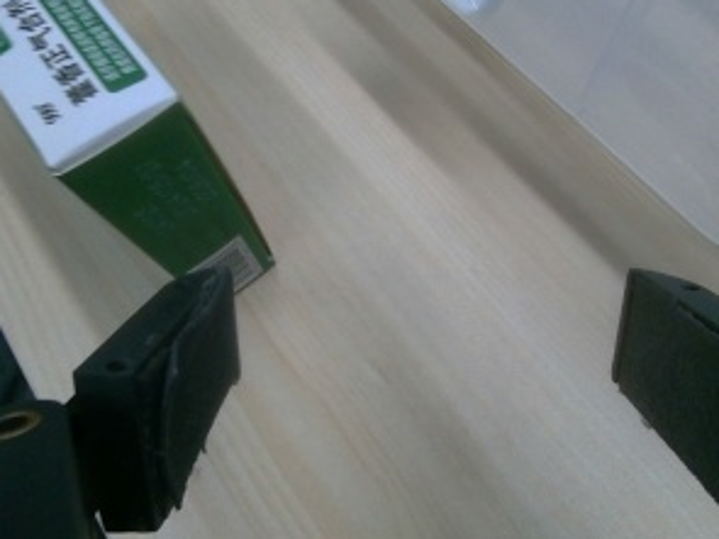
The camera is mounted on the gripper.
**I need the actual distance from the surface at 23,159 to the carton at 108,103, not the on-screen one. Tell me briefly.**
Looks like 13.9 centimetres.

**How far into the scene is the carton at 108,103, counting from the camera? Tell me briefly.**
Looks like 10.1 centimetres.

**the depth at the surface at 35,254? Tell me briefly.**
Around 19.6 centimetres.

